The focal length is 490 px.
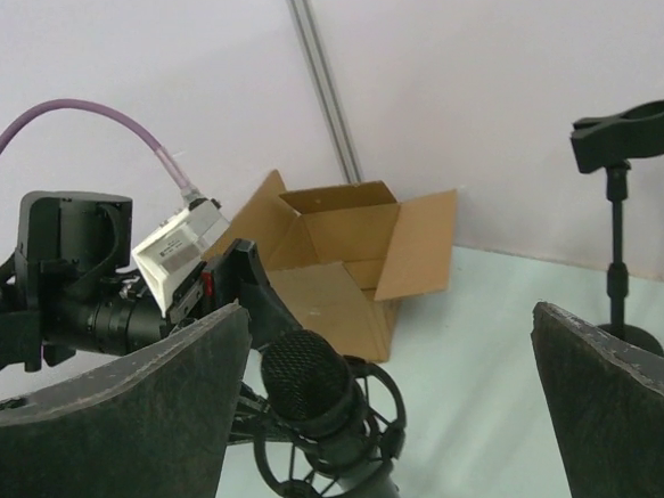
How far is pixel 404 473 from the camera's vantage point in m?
0.562

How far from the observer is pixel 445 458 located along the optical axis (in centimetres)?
55.8

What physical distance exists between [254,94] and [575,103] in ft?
1.705

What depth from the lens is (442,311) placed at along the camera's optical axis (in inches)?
30.75

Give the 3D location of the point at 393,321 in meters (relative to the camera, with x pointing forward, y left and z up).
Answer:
(0.773, -0.100, -0.116)

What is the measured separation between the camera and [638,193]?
0.663 meters

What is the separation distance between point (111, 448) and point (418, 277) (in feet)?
1.967

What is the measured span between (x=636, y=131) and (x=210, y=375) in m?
0.450

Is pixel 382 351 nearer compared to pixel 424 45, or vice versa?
pixel 382 351

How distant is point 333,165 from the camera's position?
3.349 ft

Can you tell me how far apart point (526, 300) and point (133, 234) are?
0.607 m

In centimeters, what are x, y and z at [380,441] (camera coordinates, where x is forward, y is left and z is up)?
(30.0, -3.1, -11.9)

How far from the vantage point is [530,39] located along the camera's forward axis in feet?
2.157

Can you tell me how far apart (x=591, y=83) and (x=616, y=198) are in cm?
24.4

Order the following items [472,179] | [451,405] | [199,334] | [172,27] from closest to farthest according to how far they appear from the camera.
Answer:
[199,334]
[451,405]
[172,27]
[472,179]

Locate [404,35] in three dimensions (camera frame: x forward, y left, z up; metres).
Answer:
(0.791, -0.120, 0.346)

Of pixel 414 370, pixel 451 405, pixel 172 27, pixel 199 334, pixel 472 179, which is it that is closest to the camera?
pixel 199 334

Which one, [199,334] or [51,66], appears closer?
[199,334]

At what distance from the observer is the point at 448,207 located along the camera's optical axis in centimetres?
79.2

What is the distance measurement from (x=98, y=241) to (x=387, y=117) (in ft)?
2.124

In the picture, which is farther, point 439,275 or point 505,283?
point 505,283

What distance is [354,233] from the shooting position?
94.2cm

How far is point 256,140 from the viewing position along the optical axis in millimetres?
885
